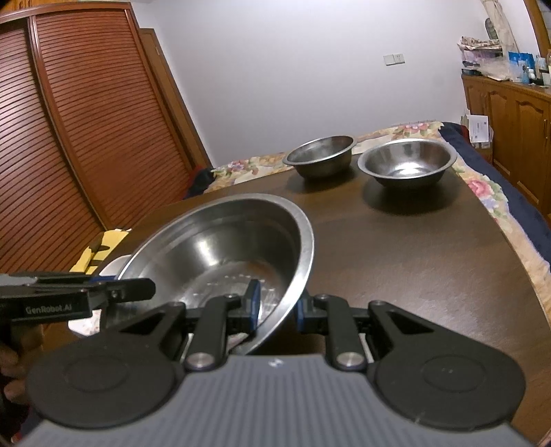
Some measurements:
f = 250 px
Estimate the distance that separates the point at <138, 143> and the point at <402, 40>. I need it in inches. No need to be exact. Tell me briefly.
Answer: The real-world distance between the point at <138, 143> and the point at <402, 40> is approximately 79in.
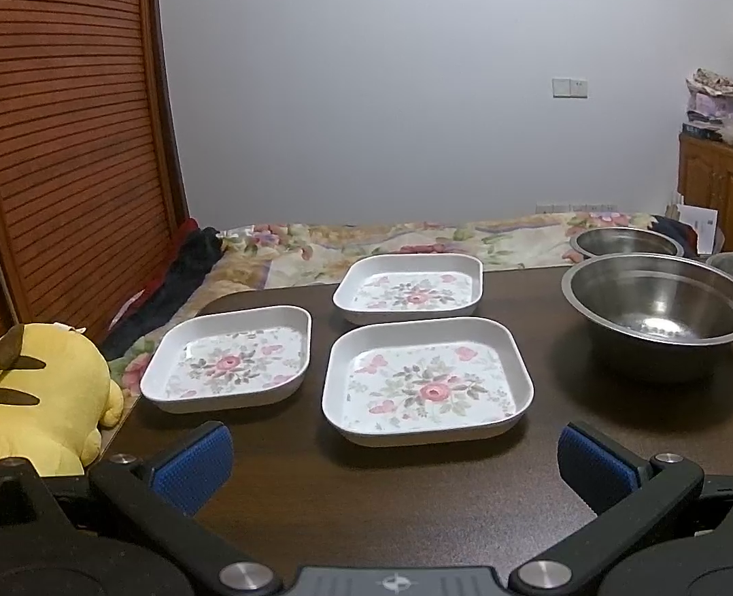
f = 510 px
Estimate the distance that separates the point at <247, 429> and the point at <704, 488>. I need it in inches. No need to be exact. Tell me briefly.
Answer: The real-world distance between the point at <247, 429> and the point at <704, 488> is approximately 13in.
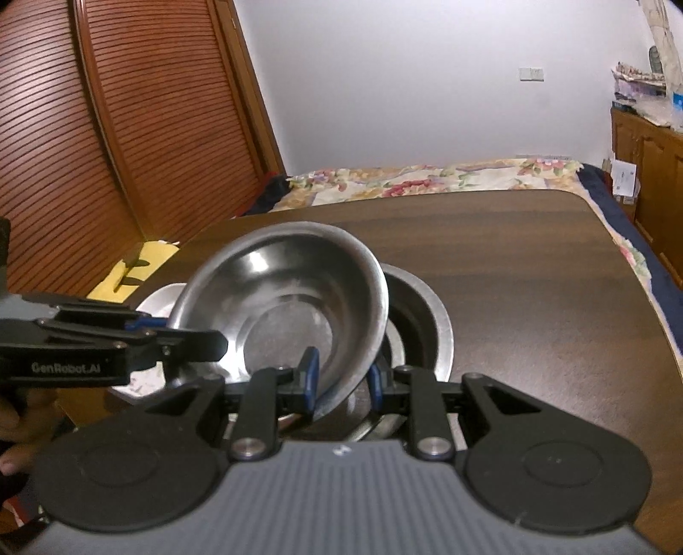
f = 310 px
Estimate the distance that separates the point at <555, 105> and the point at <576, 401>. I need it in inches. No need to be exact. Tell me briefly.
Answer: The real-world distance between the point at <555, 105> and the point at <576, 401> is approximately 84in.
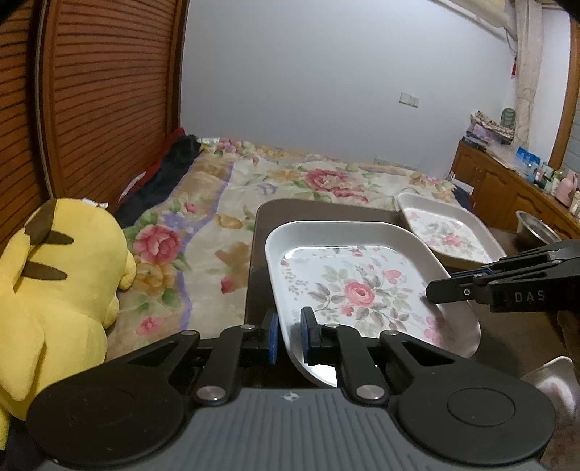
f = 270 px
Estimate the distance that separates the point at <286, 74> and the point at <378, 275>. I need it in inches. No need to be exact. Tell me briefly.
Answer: The real-world distance between the point at <286, 74> and the point at <378, 275> is approximately 75in.
